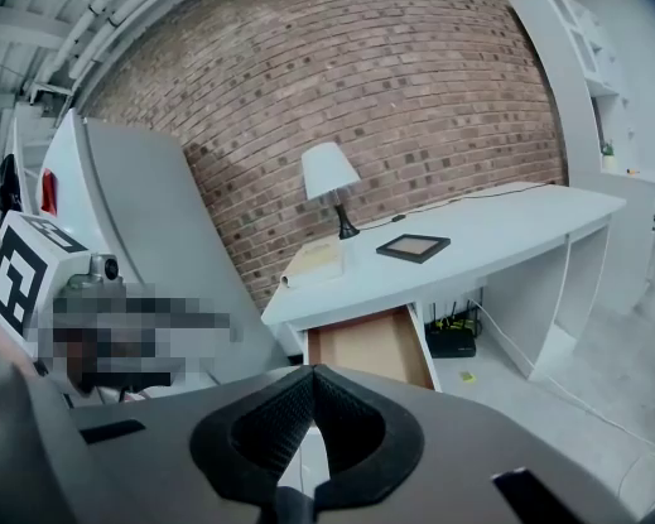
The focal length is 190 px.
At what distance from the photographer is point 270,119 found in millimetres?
734

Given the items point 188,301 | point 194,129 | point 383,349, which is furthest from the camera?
point 194,129

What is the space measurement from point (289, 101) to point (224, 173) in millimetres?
454

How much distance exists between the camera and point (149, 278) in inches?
17.06

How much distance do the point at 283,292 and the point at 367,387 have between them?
0.435 m

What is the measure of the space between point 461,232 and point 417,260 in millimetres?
188

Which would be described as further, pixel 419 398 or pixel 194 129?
pixel 194 129

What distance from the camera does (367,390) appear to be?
74mm

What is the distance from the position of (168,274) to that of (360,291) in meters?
0.599

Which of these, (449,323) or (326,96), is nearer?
(326,96)

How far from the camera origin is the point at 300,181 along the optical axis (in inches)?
32.90

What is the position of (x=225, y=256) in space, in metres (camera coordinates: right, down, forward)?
(-0.502, -0.028, 0.868)

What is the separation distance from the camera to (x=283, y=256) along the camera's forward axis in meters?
0.970

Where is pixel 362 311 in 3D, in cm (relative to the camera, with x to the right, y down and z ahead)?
(8.1, 11.2, 42.4)

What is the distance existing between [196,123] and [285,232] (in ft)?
2.437

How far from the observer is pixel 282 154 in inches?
31.25

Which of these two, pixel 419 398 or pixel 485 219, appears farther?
pixel 485 219

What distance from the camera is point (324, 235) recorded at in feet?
3.032

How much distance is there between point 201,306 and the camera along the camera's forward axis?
2.029 feet

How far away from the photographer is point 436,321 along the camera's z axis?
3.350 feet

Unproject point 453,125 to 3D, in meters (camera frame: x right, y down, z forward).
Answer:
(0.596, -0.644, 0.711)

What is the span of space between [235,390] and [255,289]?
105.0cm

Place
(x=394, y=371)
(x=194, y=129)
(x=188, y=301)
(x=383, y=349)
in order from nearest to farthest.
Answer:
(x=394, y=371) < (x=383, y=349) < (x=188, y=301) < (x=194, y=129)
